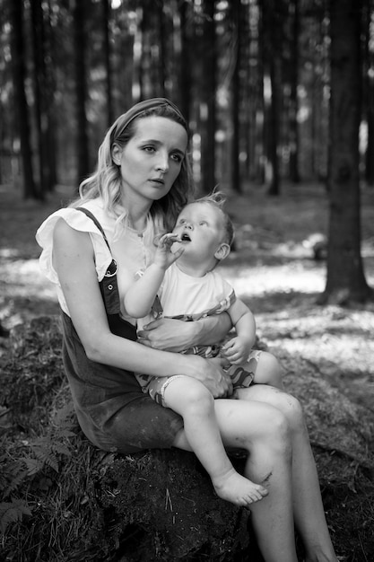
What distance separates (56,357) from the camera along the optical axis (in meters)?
3.61

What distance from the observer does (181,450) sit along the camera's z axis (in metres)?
2.55

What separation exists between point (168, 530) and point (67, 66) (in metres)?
19.3

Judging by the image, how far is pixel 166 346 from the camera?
98.6 inches

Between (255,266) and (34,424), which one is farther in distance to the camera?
(255,266)

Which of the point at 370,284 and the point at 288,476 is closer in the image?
the point at 288,476

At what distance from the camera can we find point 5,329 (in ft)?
17.6

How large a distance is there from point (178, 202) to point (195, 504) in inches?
57.2

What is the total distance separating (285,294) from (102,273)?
207 inches

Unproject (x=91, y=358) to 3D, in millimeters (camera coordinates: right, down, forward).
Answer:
(-421, 340, 2430)

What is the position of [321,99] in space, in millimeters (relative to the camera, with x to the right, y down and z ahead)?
(6480, -8748, 26672)

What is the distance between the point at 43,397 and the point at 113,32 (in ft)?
61.5

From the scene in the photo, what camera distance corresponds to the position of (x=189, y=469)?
8.34 ft

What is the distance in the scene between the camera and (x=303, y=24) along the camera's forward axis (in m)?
18.3

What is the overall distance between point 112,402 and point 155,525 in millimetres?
592

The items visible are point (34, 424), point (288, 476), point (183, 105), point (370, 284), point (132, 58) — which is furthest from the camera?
point (132, 58)

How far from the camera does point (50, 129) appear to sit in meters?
25.2

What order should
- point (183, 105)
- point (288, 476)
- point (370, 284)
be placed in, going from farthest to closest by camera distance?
point (183, 105)
point (370, 284)
point (288, 476)

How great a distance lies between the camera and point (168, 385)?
7.70 feet

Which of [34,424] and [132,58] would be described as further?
[132,58]

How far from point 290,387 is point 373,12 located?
19.4 ft

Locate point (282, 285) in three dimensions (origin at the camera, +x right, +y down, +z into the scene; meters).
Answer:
(1.36, 0.06, 7.91)

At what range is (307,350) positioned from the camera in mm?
5438
